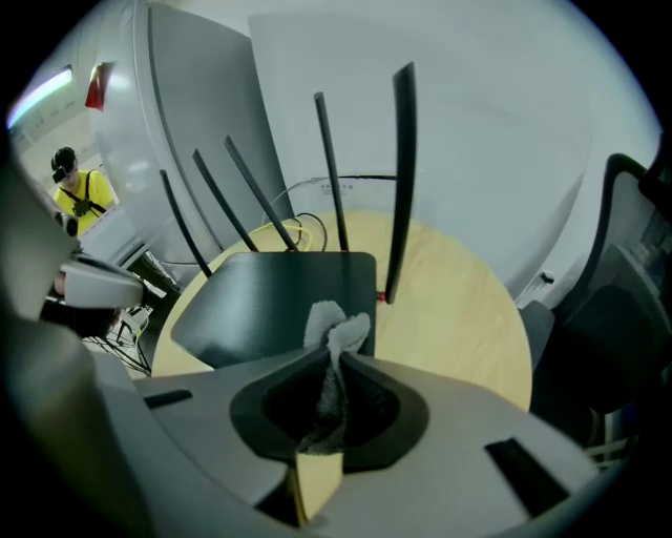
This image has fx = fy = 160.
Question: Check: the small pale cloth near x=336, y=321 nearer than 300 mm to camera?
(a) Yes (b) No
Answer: (a) Yes

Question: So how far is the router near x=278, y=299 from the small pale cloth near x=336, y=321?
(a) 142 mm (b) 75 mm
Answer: (b) 75 mm

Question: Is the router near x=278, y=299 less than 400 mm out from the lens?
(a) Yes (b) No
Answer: (a) Yes

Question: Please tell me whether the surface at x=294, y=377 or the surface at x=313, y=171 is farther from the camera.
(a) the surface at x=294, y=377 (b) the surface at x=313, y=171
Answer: (b) the surface at x=313, y=171

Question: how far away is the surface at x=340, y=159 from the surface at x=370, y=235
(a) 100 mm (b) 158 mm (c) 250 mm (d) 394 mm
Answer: (c) 250 mm

